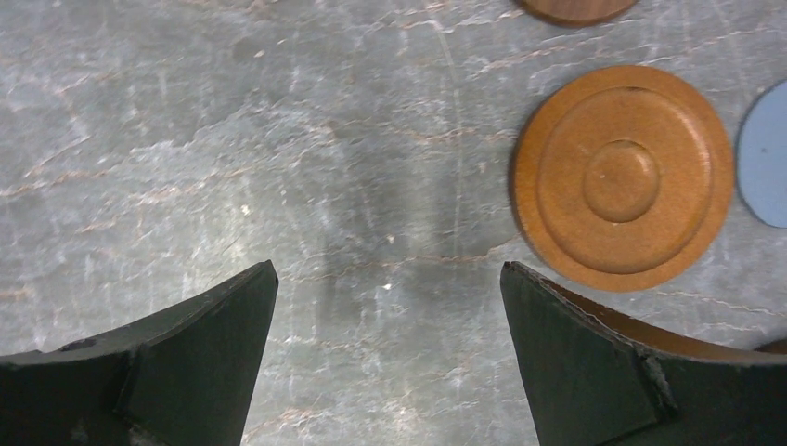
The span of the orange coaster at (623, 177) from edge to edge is 10.9cm.
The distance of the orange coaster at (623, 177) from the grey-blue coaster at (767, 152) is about 7.9cm.
